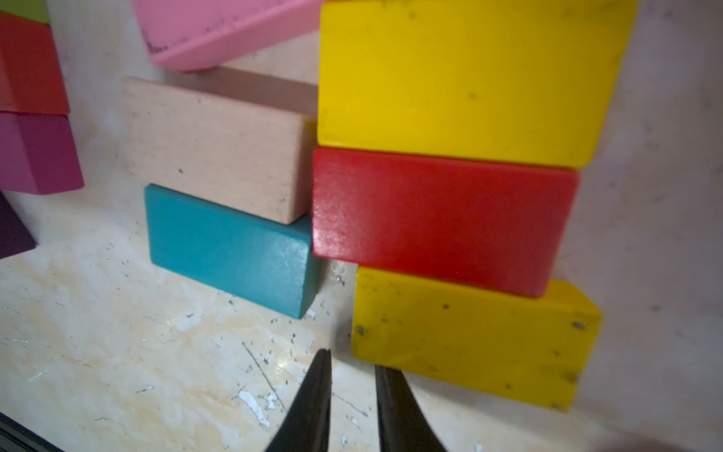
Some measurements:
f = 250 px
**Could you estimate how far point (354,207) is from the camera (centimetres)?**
Approximately 6.7 centimetres.

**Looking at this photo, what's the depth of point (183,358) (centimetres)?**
Approximately 12.8 centimetres.

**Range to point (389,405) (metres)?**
Approximately 0.069 metres.

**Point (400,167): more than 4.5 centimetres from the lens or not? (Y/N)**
Y.

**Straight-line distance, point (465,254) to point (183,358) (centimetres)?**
Approximately 14.3 centimetres.

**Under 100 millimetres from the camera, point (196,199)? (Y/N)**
Y.

